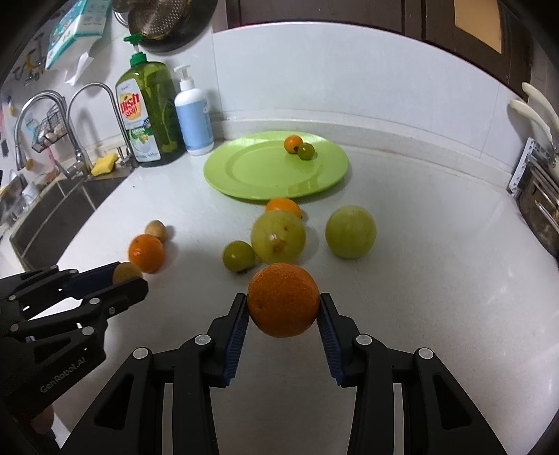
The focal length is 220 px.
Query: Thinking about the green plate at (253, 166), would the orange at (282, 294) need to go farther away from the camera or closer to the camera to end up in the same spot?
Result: farther
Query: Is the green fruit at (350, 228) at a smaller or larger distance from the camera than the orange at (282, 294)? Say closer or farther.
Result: farther
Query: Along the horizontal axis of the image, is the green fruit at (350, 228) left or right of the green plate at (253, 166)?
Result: right
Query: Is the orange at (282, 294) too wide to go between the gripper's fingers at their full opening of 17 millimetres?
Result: Yes.
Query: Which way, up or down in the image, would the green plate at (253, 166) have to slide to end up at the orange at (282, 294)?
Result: down
